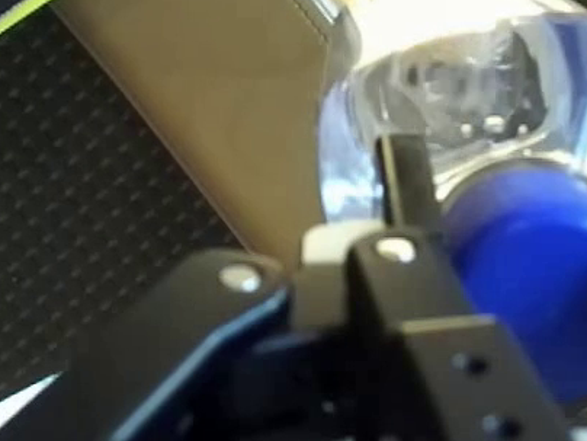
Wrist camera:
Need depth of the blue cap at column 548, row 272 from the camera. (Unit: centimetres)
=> 15.1 centimetres.
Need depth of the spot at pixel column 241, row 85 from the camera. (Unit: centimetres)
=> 46.7 centimetres.
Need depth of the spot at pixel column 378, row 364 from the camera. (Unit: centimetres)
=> 10.7 centimetres.
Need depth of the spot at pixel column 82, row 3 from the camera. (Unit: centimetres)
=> 46.5 centimetres.
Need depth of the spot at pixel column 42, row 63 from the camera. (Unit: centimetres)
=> 113.2 centimetres.
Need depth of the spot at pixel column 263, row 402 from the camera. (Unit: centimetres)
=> 12.0 centimetres.
